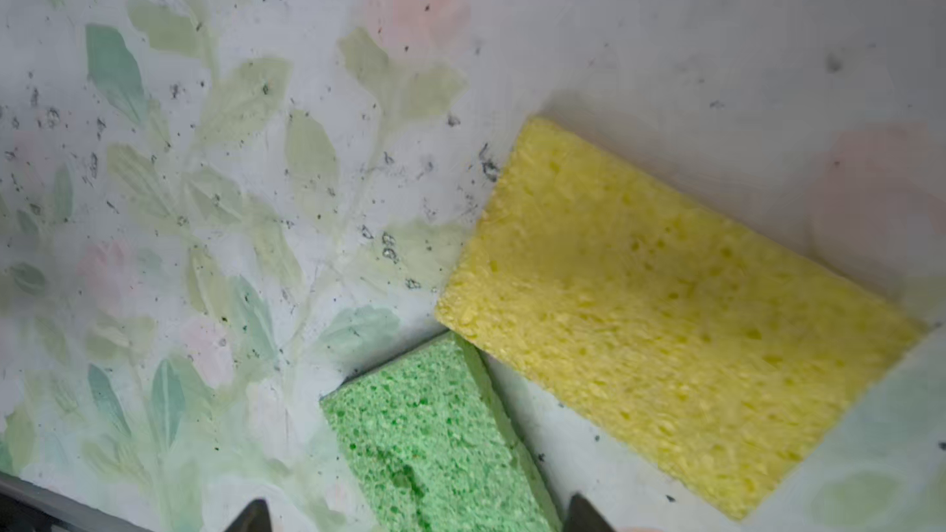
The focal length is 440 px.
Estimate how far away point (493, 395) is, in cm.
16.7
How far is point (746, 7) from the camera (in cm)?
12.7
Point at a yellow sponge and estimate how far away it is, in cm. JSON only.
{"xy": [663, 306], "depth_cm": 13.6}
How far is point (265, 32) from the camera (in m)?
0.183
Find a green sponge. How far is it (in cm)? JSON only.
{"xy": [447, 481], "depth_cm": 17.2}
